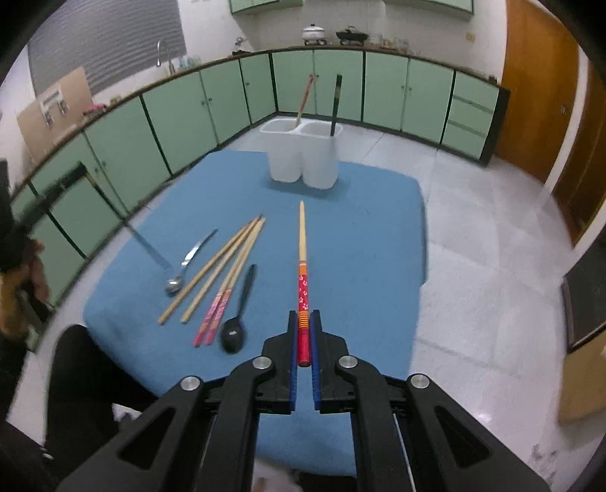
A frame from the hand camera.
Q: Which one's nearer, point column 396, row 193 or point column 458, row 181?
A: Point column 396, row 193
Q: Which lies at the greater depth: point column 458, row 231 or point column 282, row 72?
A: Point column 282, row 72
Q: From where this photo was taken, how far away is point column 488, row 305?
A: 78.8 cm
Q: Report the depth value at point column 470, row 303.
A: 80.9 cm
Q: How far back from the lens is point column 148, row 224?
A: 44.3 cm
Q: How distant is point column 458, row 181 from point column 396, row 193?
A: 135.1 cm
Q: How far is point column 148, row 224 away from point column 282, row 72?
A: 223.7 cm
